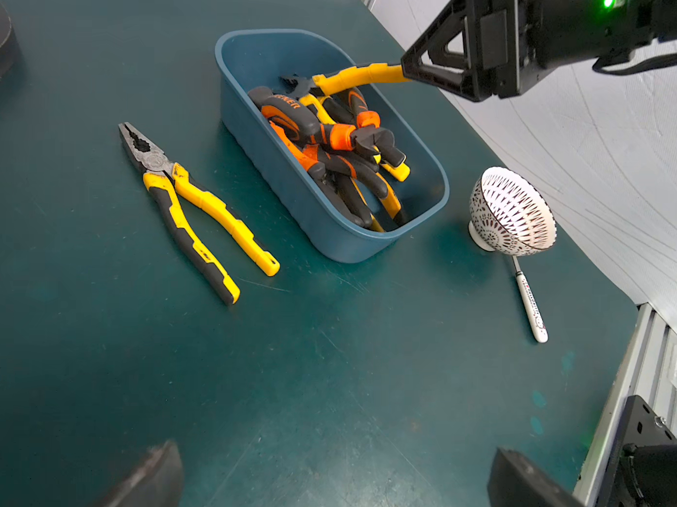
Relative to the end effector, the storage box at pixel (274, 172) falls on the left.
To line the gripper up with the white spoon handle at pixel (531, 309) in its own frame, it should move 9 in right and 4 in down.
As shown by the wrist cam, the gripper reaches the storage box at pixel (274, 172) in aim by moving up.
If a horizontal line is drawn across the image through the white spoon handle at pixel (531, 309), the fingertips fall below it.
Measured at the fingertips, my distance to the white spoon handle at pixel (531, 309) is 15 in.
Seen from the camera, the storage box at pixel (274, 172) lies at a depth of 12 in.
